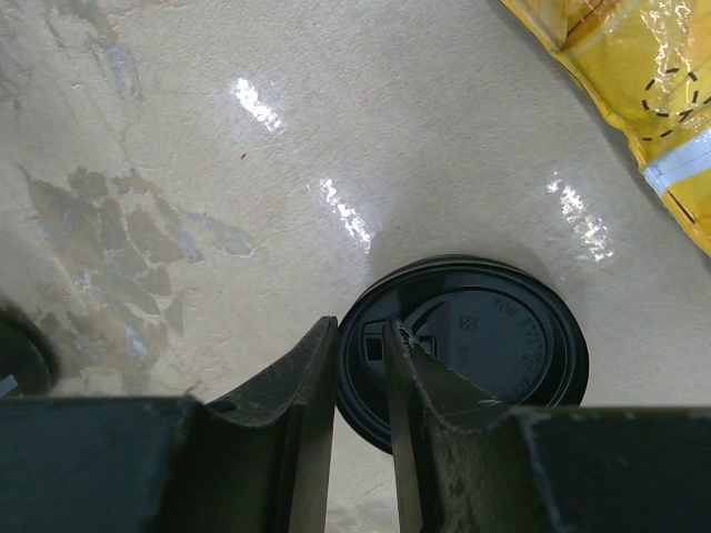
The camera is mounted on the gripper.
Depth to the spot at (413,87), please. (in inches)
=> I'd estimate 5.8 inches.
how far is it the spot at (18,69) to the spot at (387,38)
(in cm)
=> Roughly 15.6 centimeters in a straight line.
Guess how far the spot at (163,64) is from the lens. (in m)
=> I'd say 0.165 meters.
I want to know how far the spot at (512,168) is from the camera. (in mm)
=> Approximately 151 millimeters.
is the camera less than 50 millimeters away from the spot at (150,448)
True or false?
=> True
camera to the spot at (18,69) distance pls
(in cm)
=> Its depth is about 18.0 centimeters.
